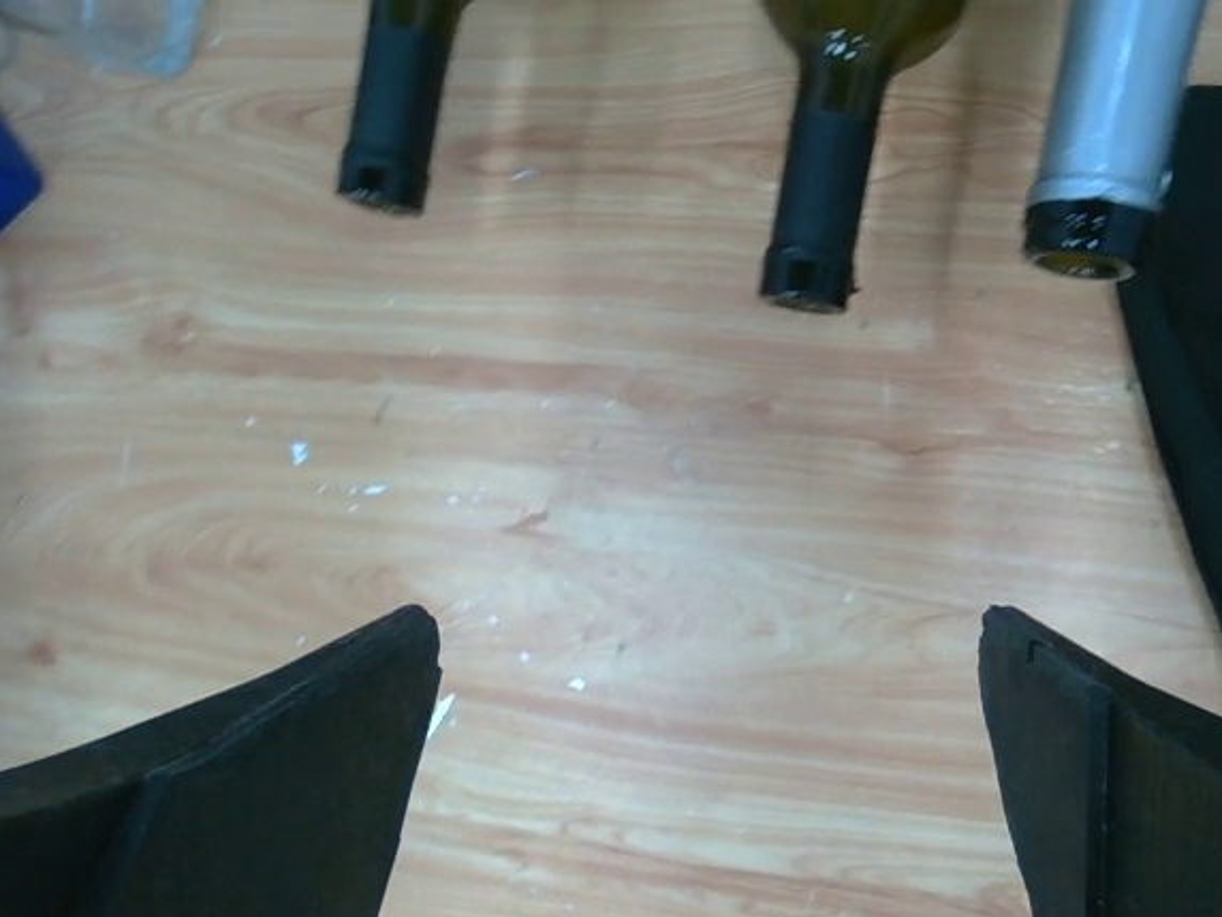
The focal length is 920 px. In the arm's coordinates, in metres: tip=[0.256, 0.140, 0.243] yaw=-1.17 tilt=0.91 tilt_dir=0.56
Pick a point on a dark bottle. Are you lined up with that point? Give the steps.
Dark bottle: pixel (383, 176)
Going straight down, the gripper lands at: (838, 570)
Offset right in the picture ≈ -0.143 m
Offset up in the picture ≈ 0.133 m
Picture right, in the arm's axes = (cos(yaw), sin(yaw)) = (cos(-1.17), sin(-1.17)) = (0.390, -0.921)
Picture up, in the arm's axes = (-sin(yaw), cos(yaw)) = (0.921, 0.390)
Move = offset right × picture right + offset up × picture up = -0.143 × (0.390, -0.921) + 0.133 × (0.921, 0.390) = (0.067, 0.184) m
New position = tip + move = (0.256, 0.140) + (0.067, 0.184) = (0.323, 0.324) m
Distance to move = √(0.067² + 0.184²) = 0.196 m
Lined up (within 0.02 m)? 0.196 ≥ 0.02, so no
